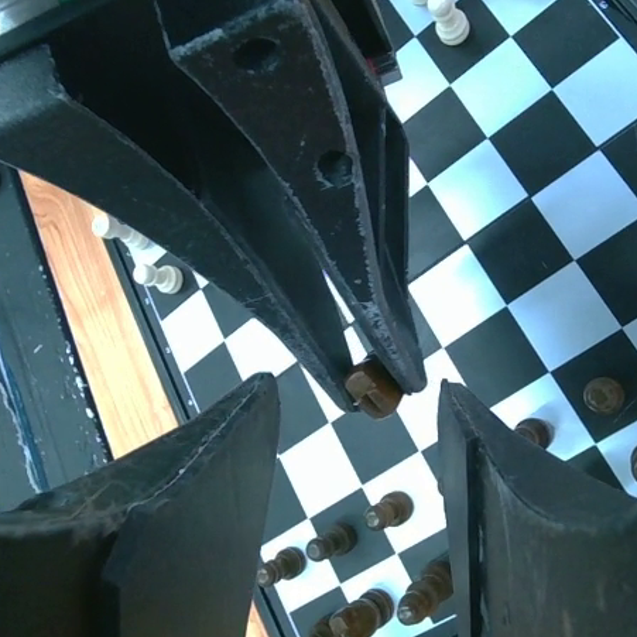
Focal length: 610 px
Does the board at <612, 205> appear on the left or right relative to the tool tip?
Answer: My answer: right.
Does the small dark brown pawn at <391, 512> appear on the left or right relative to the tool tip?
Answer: My answer: right.
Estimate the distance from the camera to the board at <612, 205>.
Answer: I'd estimate 26.1 centimetres.
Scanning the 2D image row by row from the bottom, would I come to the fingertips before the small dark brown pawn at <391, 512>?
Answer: No.
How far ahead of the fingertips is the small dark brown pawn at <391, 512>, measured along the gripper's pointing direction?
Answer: Looks like 2.6 centimetres.
